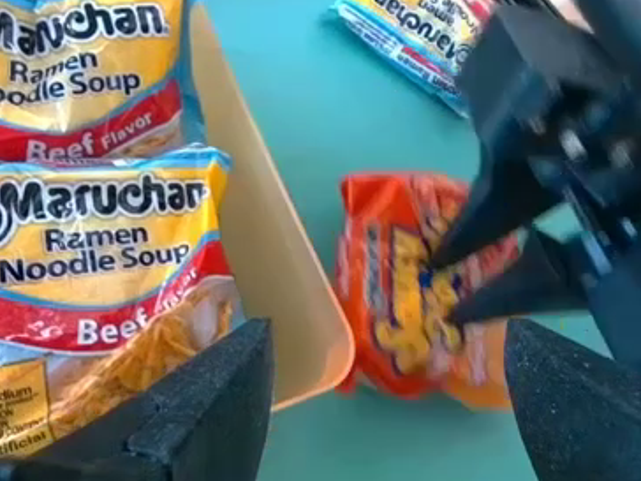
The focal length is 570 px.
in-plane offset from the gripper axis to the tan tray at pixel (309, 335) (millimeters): 23 left, 60 down
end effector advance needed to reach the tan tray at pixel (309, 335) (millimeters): 112
